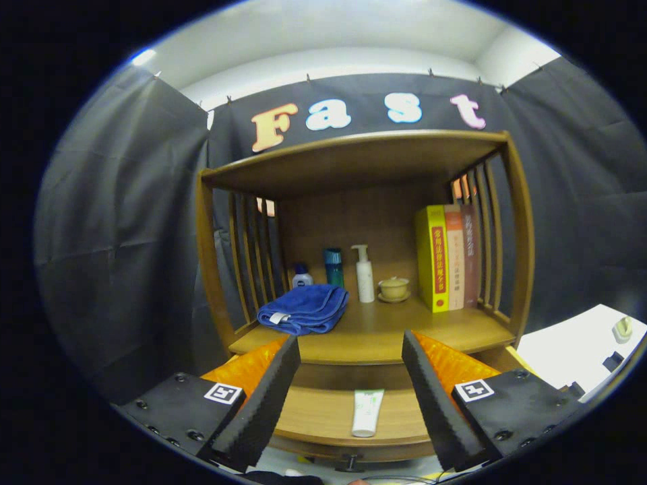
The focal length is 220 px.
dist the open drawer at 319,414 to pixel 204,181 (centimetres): 59
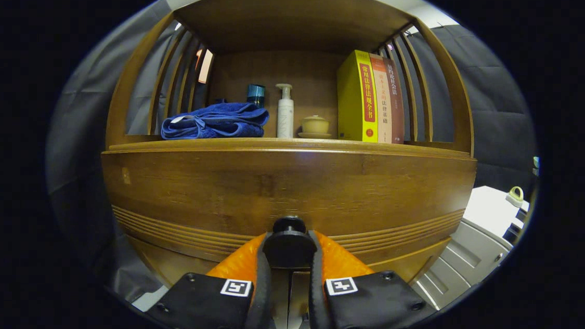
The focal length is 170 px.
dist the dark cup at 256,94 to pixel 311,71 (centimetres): 23
